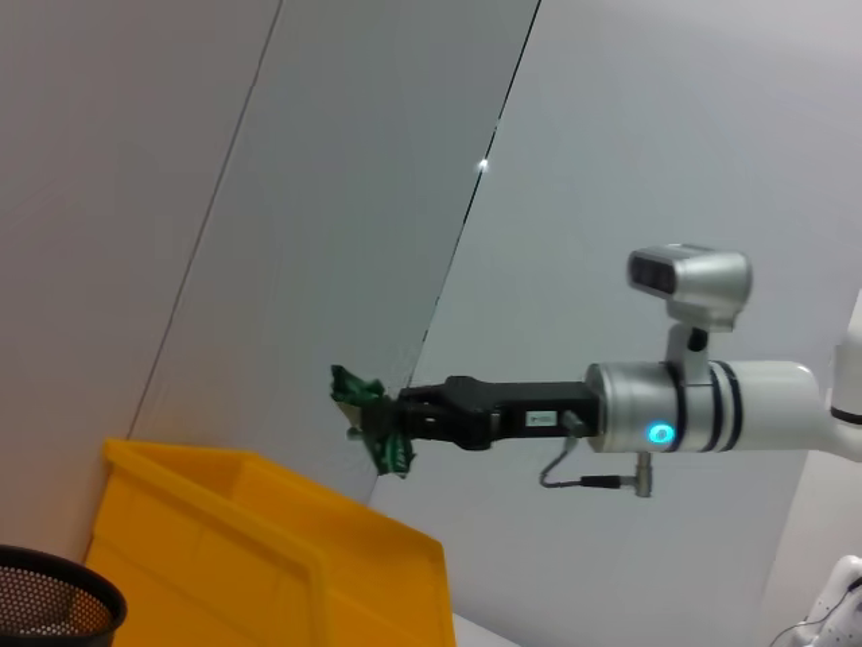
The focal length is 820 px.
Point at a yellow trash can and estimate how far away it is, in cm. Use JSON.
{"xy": [257, 541], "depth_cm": 45.4}
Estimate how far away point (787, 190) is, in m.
0.807
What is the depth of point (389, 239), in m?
0.772
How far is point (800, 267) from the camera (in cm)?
79.4
